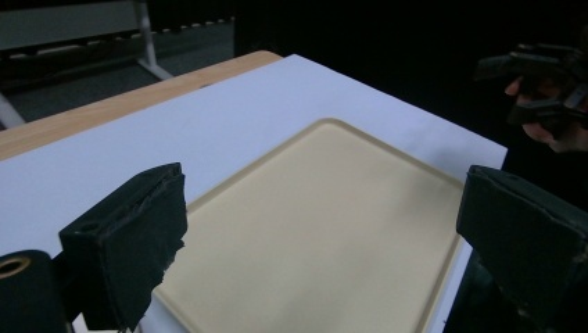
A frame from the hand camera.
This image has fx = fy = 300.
[request] Distance of pixel [329, 90] from the lens? Report lengths in cm.
[reply] about 62.2 cm
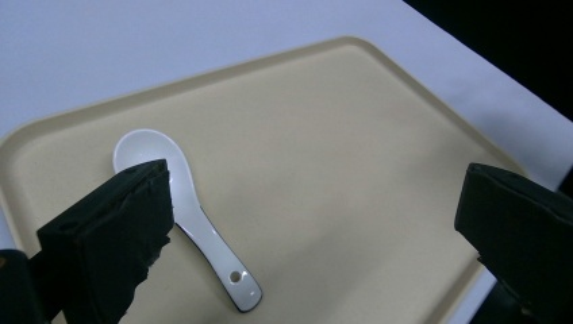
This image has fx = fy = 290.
[request] Distance of pixel [122, 101] from the lens? Report lengths in cm.
[reply] about 23.1 cm
